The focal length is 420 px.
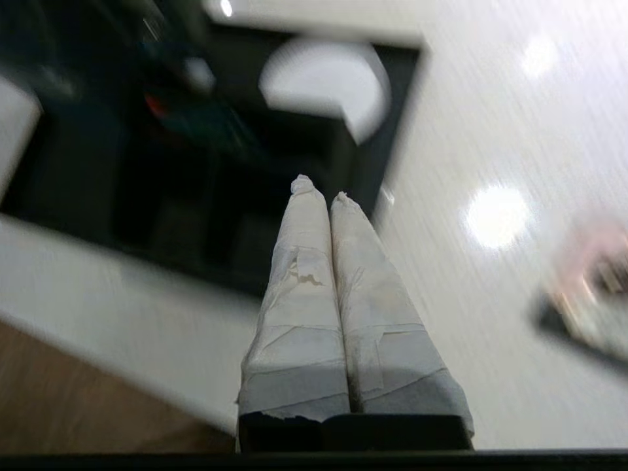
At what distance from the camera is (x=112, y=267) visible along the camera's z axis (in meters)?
0.357

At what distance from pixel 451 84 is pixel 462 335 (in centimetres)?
19.5

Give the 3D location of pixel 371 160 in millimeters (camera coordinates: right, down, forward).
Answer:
(45, -59, 337)

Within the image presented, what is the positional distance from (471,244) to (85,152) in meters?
0.352

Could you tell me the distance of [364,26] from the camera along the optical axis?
369 millimetres

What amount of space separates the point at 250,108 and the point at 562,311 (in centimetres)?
24.6

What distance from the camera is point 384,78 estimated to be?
0.354 m

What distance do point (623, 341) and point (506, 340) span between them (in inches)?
2.72

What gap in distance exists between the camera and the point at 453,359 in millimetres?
295

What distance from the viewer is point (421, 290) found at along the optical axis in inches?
12.16

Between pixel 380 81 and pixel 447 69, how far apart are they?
0.053m

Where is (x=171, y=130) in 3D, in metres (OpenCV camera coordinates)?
(-0.097, -0.071, 0.281)

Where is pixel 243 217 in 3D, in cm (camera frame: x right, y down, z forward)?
(-5.5, -1.4, 32.4)

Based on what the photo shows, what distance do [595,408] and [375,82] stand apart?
0.910 feet

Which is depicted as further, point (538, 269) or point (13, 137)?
point (13, 137)

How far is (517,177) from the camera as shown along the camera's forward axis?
12.34 inches

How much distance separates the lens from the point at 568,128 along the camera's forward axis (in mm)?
313

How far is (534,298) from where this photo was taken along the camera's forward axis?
293 millimetres

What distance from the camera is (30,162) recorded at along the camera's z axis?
396 mm

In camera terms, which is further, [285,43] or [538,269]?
[285,43]
